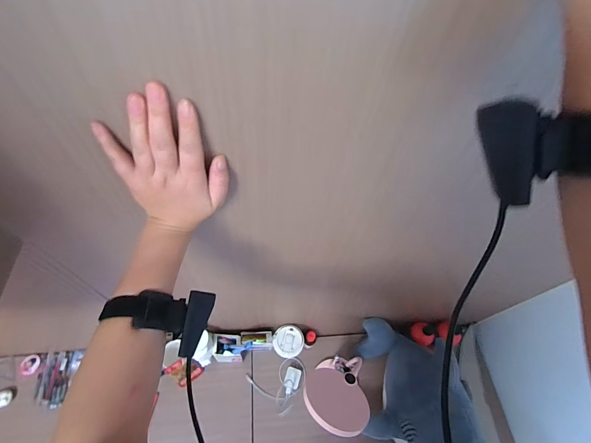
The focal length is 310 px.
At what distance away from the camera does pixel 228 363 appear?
3.214ft

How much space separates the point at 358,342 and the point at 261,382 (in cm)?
34.6

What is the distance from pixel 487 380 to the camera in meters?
1.057

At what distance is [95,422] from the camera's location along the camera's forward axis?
0.248m

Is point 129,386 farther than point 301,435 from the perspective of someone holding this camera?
No

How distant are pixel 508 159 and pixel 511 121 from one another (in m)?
0.025

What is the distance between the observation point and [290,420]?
36.66 inches

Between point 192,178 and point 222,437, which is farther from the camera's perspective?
point 222,437

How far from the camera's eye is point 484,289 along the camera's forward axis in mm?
1056

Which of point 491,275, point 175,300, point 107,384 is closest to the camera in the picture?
point 107,384

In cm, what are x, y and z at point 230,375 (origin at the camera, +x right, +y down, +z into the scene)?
(-20.7, 48.9, 97.1)

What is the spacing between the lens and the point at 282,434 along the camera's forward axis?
915 mm

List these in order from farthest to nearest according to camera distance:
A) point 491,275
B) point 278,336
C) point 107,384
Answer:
point 491,275, point 278,336, point 107,384

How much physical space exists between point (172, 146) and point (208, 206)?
7.5 centimetres

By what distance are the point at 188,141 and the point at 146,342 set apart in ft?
0.629

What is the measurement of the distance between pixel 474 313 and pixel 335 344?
515 mm

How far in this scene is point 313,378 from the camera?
1030mm

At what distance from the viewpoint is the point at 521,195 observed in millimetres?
210

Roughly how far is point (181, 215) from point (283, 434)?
871 mm

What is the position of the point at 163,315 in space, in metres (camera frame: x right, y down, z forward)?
(-0.133, 0.095, 0.308)

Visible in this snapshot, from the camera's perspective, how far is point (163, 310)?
1.009ft

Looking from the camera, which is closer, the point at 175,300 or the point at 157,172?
the point at 157,172

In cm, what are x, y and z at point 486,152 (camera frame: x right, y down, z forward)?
(13.5, -4.9, 21.7)
